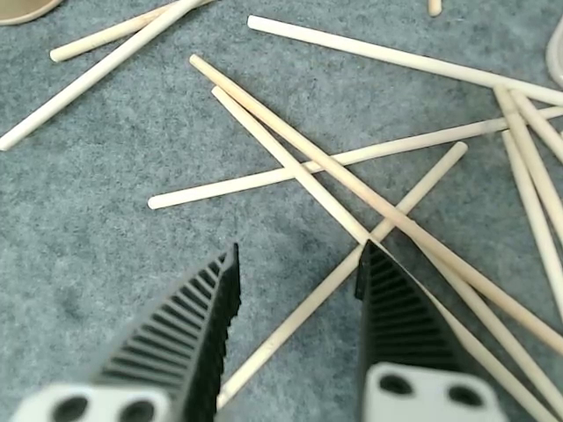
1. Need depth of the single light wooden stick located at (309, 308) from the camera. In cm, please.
14.9 cm
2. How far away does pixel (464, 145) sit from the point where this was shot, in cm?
16.1 cm
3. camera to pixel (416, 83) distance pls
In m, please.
0.170 m
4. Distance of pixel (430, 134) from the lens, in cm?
16.3 cm
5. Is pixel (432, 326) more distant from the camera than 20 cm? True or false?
false
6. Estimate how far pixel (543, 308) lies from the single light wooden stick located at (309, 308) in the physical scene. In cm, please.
8.8 cm
